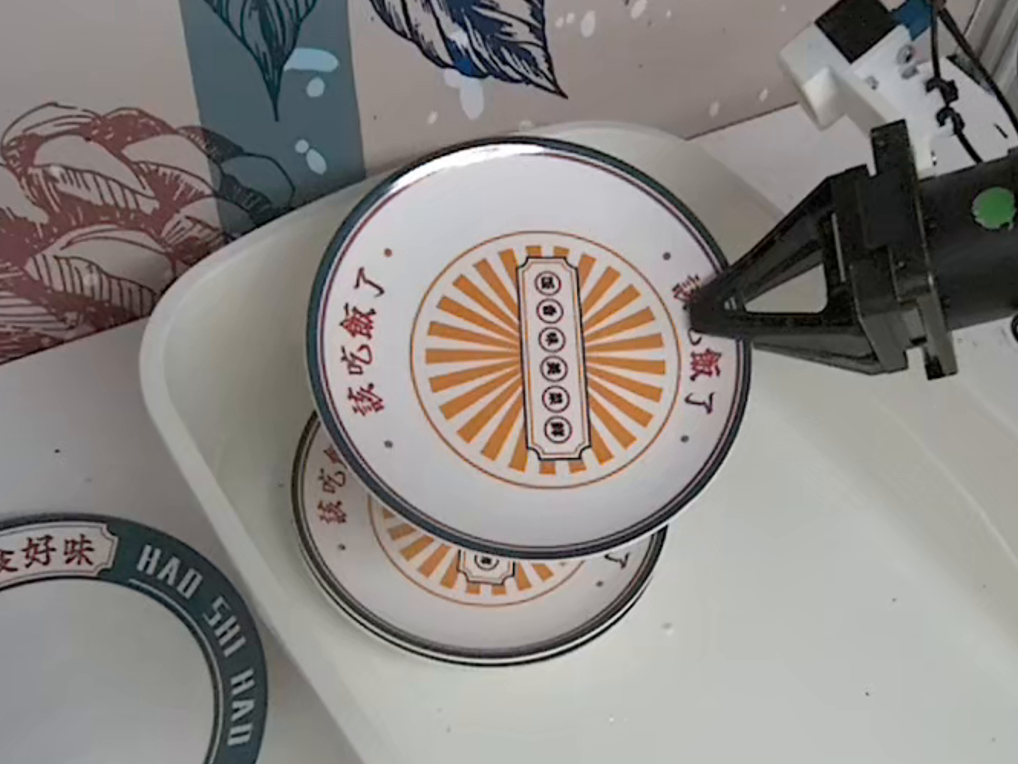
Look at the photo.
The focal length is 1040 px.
What is the distance between the camera and the lettered plate at x=522, y=394 in cm? approx. 43.0 centimetres
Measured side to side, is the lettered plate at x=522, y=394 larger than 6 centimetres? yes
